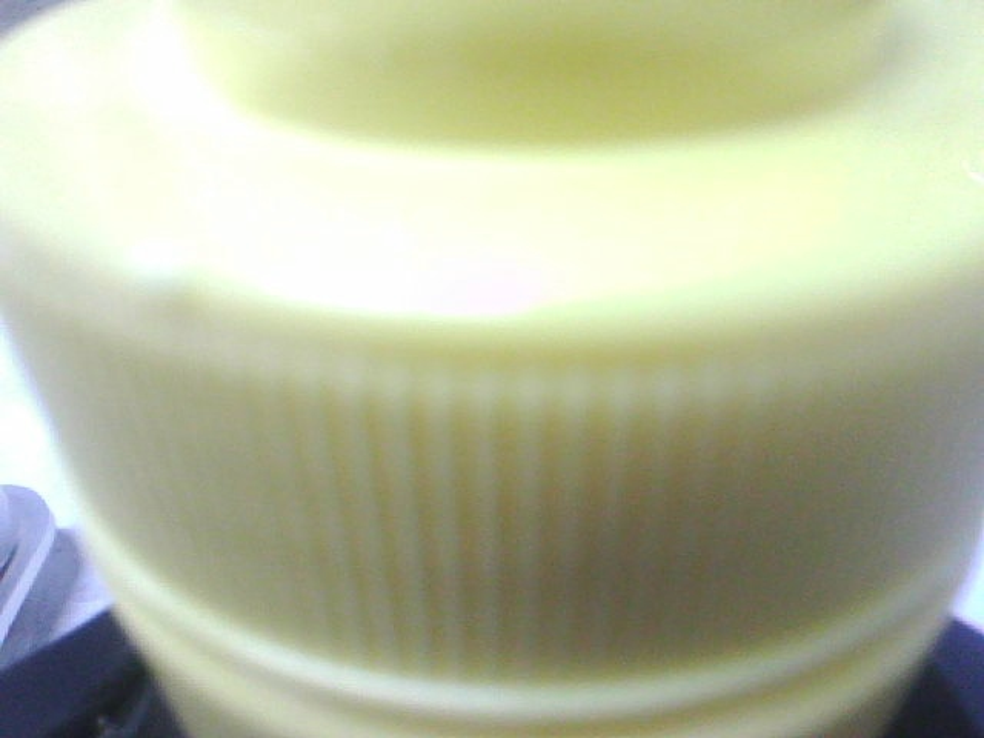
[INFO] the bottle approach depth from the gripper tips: 81 mm.
